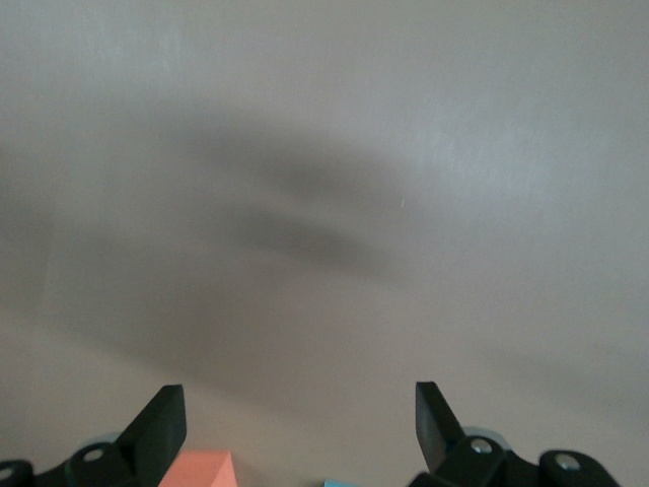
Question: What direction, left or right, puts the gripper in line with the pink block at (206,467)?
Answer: Left

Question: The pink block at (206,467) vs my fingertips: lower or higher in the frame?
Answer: Lower

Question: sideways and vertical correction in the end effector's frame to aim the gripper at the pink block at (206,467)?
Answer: Left: 11.5 cm, down: 20.5 cm

